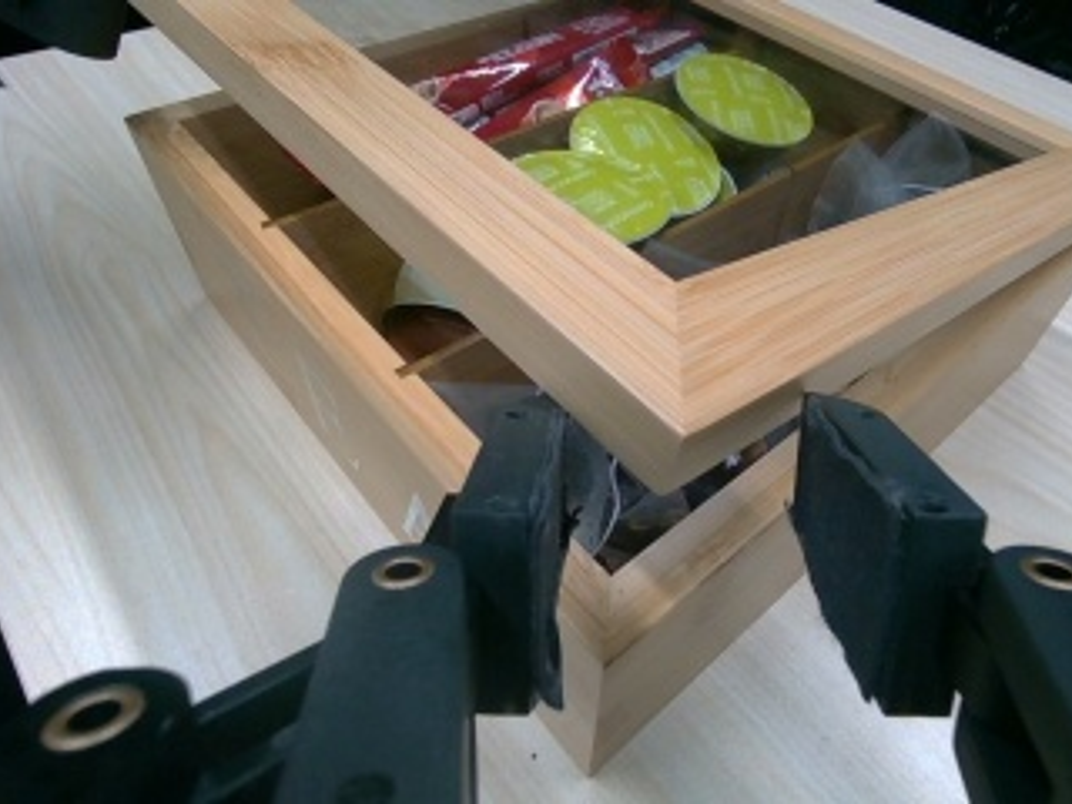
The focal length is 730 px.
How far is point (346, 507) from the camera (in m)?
0.226
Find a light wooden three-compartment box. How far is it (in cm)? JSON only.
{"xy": [889, 309], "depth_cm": 12.1}
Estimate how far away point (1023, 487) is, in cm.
25.1
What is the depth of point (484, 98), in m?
0.248
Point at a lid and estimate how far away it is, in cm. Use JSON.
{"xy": [735, 92], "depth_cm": 26.1}
